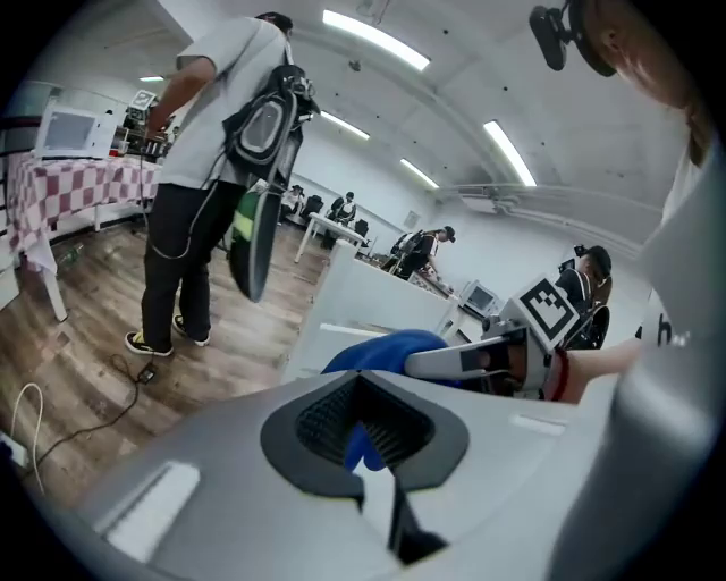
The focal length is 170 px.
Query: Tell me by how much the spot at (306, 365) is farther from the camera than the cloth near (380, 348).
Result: 12.9 centimetres
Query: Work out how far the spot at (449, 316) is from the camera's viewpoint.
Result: 41.1 centimetres
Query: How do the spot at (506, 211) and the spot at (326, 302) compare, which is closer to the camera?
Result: the spot at (326, 302)
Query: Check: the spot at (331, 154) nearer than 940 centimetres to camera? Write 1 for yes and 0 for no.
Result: 1
